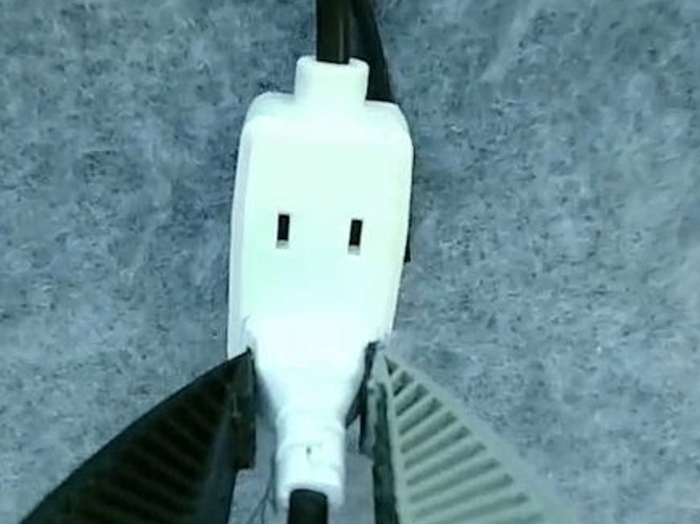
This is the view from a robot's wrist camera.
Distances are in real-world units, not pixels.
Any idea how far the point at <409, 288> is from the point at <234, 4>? 2.4 inches
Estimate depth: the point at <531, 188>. 5.4 inches
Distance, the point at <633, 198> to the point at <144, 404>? 4.1 inches
